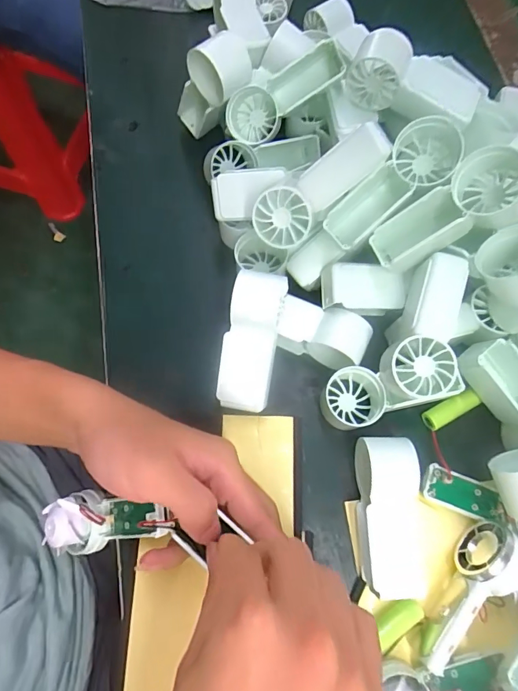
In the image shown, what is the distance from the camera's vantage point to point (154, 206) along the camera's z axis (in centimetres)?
37.3

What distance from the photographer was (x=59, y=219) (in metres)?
1.123

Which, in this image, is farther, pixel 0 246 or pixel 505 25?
pixel 0 246

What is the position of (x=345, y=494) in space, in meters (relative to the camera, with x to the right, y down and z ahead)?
(0.060, 0.104, 0.298)

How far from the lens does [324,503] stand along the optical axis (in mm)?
298

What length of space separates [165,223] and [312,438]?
0.219 m

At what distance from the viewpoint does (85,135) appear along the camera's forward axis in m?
0.983

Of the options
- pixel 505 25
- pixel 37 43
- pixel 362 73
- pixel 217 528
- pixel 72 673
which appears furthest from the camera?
pixel 37 43

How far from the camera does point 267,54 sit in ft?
1.129

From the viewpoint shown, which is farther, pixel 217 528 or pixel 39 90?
pixel 39 90

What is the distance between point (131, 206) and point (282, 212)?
163 mm

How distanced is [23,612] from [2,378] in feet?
0.654

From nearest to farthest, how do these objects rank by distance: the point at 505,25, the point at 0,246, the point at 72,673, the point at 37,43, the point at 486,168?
the point at 486,168 → the point at 72,673 → the point at 505,25 → the point at 37,43 → the point at 0,246

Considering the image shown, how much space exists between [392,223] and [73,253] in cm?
100.9

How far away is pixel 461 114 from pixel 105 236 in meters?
0.289

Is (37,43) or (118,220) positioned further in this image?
(37,43)

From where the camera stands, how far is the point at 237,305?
280 millimetres

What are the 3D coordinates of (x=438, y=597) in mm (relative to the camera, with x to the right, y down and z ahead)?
(114, 160, 272)

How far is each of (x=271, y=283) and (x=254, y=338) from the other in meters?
0.038

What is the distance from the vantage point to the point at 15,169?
39.70 inches

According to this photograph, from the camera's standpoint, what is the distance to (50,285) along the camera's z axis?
1122 mm

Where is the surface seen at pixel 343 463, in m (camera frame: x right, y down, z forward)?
(0.060, 0.084, 0.304)

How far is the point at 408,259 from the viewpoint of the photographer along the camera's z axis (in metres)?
0.289
